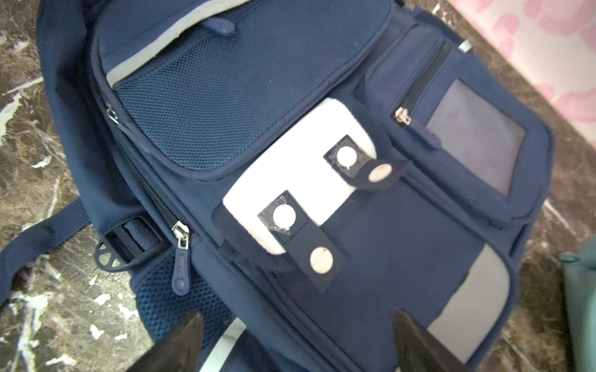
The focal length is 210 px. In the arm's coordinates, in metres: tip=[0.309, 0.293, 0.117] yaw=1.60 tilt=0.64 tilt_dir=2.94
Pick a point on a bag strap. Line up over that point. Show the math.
Bag strap: at (54, 230)
Spot straight below the gripper: (282, 279)
Offset right in the picture ≈ -0.186 m
Offset up in the picture ≈ 0.029 m
Picture right, in the arm's axes = (cos(yaw), sin(yaw)) = (cos(1.60), sin(1.60)) = (-0.029, 1.000)
Picture up, in the arm's axes = (-sin(yaw), cos(yaw)) = (-1.000, -0.029)
Move = offset right × picture right + offset up × picture up = -0.186 × (-0.029, 1.000) + 0.029 × (-1.000, -0.029) = (-0.024, -0.187) m
New position = tip + move = (0.309, 0.293) + (-0.024, -0.187) = (0.285, 0.106) m
Length of the move = √((-0.024)² + (-0.187)²) = 0.189 m
Lined up already (within 0.02 m)? 0.189 ≥ 0.02, so no
